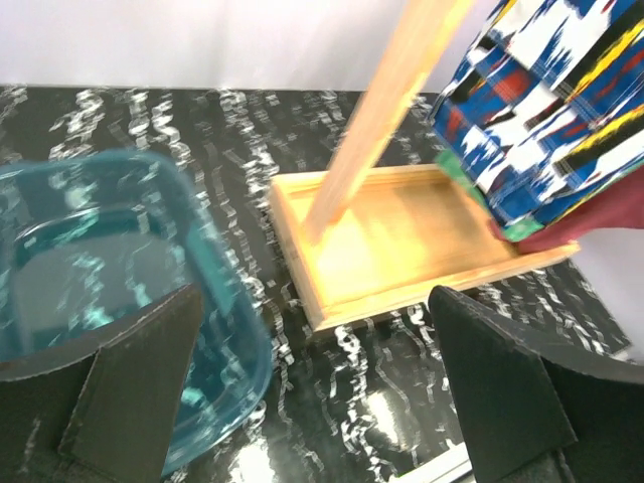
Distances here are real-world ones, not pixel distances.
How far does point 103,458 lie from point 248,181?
589 millimetres

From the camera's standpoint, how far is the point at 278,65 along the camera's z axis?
748 mm

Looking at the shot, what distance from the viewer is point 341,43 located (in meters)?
0.76

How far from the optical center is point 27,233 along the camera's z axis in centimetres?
48.5

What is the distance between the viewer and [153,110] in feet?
2.16

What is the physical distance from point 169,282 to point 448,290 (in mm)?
452

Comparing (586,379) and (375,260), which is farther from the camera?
(375,260)

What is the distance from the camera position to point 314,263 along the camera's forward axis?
0.54 meters

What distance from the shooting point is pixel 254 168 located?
664 millimetres

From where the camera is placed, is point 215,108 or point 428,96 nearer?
point 215,108

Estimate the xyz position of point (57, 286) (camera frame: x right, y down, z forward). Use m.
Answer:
(-0.319, 0.049, 0.466)

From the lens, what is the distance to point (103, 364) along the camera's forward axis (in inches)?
3.16

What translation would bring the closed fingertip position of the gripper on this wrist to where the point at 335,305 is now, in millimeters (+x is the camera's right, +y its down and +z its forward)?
(18, 60, 368)

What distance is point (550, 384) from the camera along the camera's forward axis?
7.4 centimetres

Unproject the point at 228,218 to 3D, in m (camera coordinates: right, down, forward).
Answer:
(-0.143, -0.040, 0.596)

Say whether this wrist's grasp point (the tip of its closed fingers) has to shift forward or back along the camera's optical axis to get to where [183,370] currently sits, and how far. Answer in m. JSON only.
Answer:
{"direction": "back", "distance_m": 0.020}

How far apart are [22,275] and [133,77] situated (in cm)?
37.8

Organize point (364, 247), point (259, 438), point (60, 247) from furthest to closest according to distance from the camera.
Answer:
point (364, 247)
point (60, 247)
point (259, 438)

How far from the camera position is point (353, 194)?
1.487 ft

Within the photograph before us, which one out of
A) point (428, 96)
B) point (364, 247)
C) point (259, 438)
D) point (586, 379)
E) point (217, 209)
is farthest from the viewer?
point (428, 96)

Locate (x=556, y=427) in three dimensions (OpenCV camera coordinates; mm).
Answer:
(44, 34, 72)

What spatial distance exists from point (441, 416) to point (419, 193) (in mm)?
402

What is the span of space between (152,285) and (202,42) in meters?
0.42

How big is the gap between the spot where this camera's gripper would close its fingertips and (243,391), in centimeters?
30.4

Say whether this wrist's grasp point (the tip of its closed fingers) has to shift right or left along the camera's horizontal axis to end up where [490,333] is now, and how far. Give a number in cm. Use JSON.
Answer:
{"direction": "right", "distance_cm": 4.5}

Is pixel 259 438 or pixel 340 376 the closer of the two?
pixel 259 438
